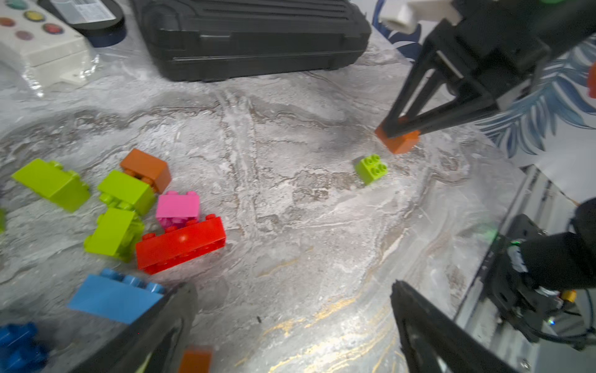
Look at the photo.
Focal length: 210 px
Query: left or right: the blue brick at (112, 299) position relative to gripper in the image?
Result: Left.
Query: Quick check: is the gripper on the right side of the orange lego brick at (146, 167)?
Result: Yes.
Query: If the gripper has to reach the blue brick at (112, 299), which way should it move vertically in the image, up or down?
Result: Down.
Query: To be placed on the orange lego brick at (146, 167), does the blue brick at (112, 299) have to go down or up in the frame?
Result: Up.
